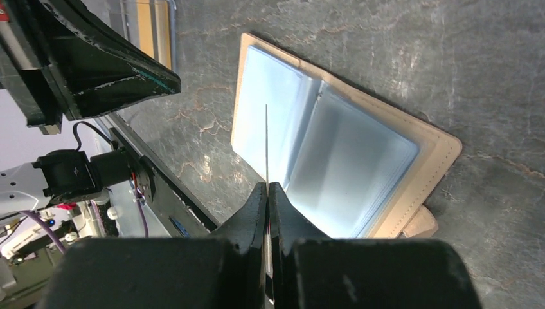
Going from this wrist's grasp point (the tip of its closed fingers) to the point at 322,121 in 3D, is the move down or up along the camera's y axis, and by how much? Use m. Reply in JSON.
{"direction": "up", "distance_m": 0.038}

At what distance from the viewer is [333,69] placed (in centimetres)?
16.3

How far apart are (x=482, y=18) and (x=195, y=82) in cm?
23.9

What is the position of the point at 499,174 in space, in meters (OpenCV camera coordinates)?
(0.099, 0.008, 0.119)

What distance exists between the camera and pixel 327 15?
15.6 centimetres

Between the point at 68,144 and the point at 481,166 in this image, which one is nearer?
the point at 481,166

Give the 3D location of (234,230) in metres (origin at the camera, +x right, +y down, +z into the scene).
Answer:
(-0.011, 0.022, 0.083)

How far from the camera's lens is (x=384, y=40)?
0.138 metres

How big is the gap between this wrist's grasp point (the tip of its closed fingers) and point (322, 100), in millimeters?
63

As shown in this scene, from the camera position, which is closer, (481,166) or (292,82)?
(481,166)

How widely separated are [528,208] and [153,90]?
24.7 centimetres

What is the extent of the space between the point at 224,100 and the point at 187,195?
0.197 m

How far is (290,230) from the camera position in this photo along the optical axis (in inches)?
3.25

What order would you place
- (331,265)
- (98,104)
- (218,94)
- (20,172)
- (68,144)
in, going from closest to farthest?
(331,265), (98,104), (218,94), (20,172), (68,144)

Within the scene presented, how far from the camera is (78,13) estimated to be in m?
0.179

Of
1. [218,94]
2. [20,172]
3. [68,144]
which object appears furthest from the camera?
[68,144]

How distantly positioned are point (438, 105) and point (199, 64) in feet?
0.699

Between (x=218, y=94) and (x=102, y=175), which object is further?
(x=102, y=175)

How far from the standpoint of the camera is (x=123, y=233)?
90.9 cm

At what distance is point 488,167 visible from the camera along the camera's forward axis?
121mm

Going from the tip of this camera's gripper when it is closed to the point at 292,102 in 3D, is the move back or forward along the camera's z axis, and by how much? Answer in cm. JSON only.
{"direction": "forward", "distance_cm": 3.6}

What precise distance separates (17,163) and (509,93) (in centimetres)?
91.7

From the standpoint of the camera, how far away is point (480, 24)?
109mm

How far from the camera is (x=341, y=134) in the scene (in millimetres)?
166

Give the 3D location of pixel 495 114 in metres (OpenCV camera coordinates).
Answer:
(0.093, -0.017, 0.114)

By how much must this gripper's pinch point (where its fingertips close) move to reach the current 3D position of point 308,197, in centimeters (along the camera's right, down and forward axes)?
(2.8, 1.3, 5.1)

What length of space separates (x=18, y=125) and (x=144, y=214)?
381 mm
